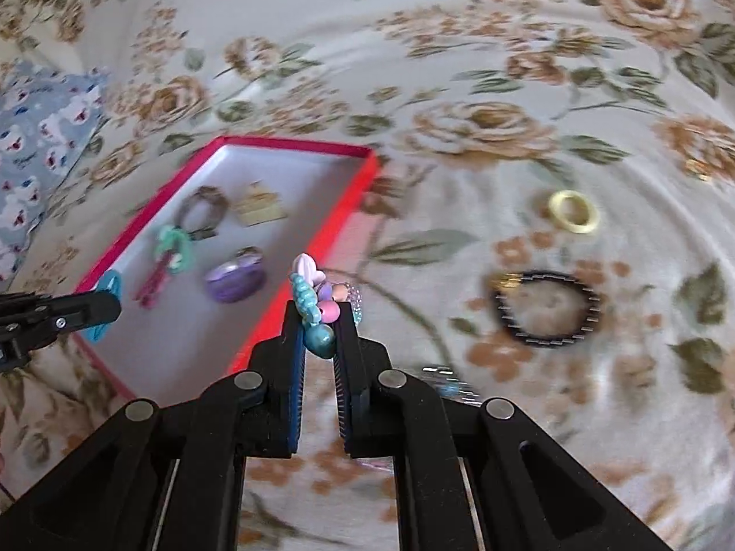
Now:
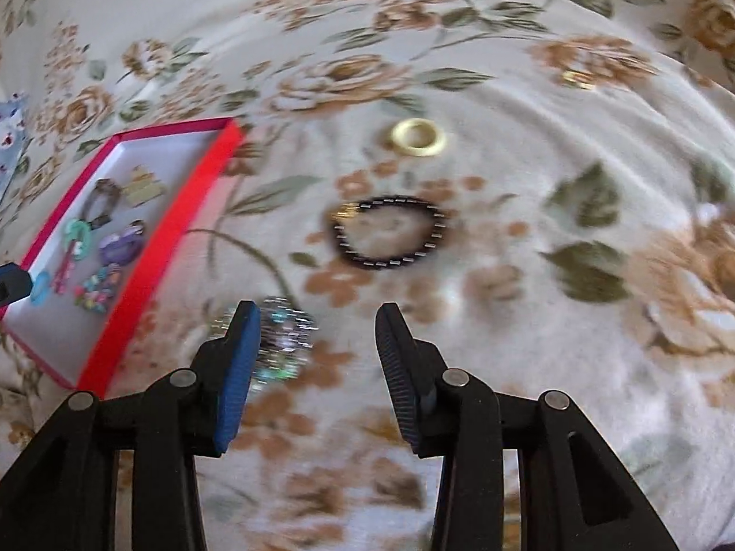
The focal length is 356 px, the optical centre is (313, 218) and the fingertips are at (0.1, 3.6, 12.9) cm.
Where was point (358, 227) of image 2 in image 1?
[519, 299]
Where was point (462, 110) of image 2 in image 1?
[608, 188]
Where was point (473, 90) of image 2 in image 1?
[617, 168]
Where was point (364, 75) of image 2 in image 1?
[509, 128]
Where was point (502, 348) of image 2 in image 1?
[636, 430]
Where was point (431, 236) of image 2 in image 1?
[587, 320]
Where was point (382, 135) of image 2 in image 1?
[537, 202]
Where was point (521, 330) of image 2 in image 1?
[651, 415]
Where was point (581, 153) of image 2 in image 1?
[703, 250]
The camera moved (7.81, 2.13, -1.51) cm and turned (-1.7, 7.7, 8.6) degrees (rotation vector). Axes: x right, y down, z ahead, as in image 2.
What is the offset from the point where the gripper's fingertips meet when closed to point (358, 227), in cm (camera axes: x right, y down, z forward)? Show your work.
Same point in image 1: (519, 299)
Lens distortion: too large to triangulate
Depth ≈ 22.2 cm
Right of the camera = (x - centre x) × depth / focal length = (358 - 313) × 22.2 / 356 = 2.8 cm
Down from the camera = (y - centre y) × depth / focal length = (227 - 218) × 22.2 / 356 = 0.6 cm
Offset = (right, down, depth) - fingertips = (2.8, 0.6, 22.2) - (0.1, 3.6, 12.9) = (2.7, -3.0, 9.3) cm
Would closing now pinch that exact spot? no
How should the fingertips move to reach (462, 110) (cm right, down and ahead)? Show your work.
Same point in image 1: (608, 188)
Lens distortion: too large to triangulate
Depth ≈ 24.7 cm
Right of the camera ≈ 11.4 cm
Down from the camera ≈ -8.3 cm
Offset = (right, down, depth) - fingertips = (11.4, -8.3, 24.7) - (0.1, 3.6, 12.9) = (11.3, -11.9, 11.8) cm
Would closing now pinch that exact spot? no
